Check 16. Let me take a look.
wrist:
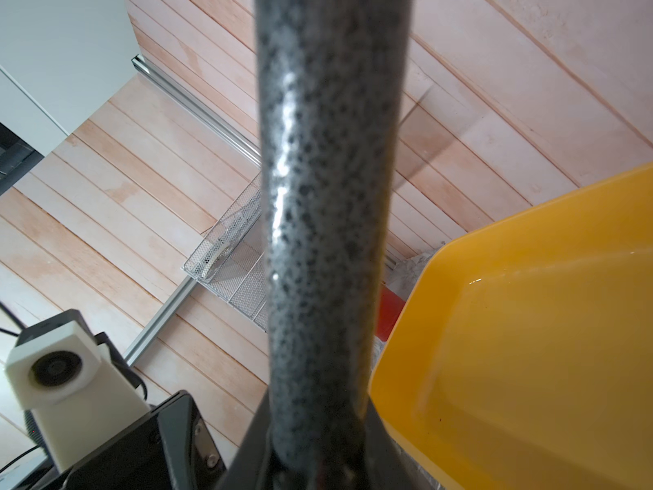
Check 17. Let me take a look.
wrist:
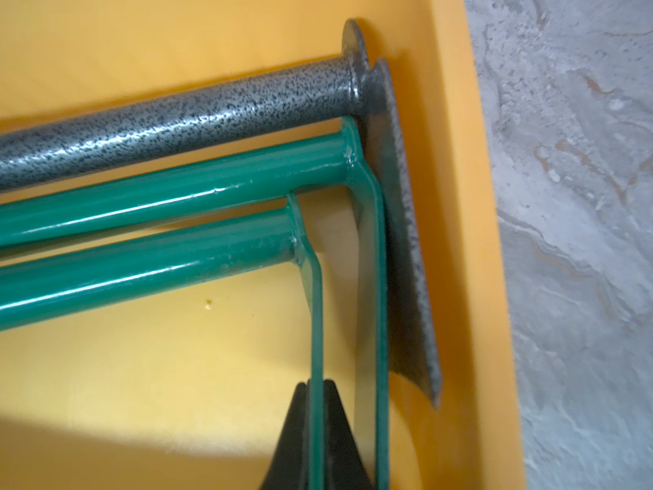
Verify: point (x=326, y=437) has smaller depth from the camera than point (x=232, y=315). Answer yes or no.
Yes
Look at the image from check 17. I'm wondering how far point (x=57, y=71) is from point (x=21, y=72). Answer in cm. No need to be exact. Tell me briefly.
The vector from point (x=21, y=72) to point (x=57, y=71) has a length of 2 centimeters.
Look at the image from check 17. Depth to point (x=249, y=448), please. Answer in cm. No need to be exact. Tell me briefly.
Point (x=249, y=448) lies at roughly 12 centimeters from the camera.
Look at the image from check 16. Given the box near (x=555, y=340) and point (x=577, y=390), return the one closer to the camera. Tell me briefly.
Between the box near (x=555, y=340) and point (x=577, y=390), the one more in the foreground is point (x=577, y=390).
